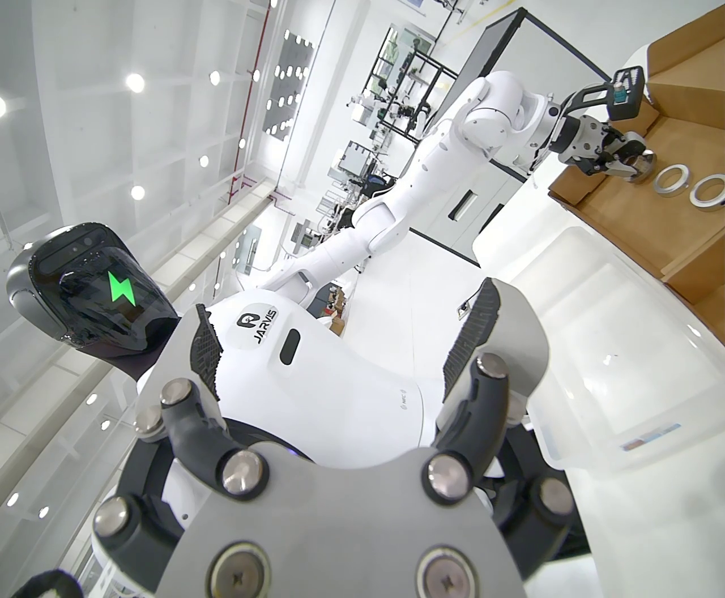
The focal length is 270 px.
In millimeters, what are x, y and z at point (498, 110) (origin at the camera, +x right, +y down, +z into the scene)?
(234, -281, 401)

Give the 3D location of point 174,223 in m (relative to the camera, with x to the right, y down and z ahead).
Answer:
(-3.063, -1.180, 4.734)

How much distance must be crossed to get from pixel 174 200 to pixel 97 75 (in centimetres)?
202.2

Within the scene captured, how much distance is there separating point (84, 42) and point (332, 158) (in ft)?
12.592

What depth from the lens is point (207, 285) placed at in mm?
5859

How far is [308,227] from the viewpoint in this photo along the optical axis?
20.176 feet

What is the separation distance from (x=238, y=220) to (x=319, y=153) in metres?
2.169

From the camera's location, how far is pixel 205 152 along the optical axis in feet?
16.031

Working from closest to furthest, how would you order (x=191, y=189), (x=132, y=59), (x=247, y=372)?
(x=247, y=372) < (x=132, y=59) < (x=191, y=189)

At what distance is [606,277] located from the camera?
40.9 centimetres

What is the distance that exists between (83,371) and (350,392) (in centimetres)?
466.4

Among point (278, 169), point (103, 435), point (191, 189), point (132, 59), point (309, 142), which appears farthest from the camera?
point (278, 169)

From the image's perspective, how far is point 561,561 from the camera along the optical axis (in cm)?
30.8

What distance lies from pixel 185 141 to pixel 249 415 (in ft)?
17.720

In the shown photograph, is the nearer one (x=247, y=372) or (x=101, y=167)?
(x=247, y=372)

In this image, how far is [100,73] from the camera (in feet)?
9.383

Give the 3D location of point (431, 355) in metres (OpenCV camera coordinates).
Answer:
(0.860, 0.690, 2.838)

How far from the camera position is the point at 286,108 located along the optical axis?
5376 millimetres

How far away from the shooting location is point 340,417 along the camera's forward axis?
16.03 inches

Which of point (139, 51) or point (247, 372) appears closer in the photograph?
point (247, 372)

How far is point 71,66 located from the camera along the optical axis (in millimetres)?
2566

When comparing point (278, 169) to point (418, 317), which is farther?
point (278, 169)

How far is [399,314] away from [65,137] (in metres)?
4.516
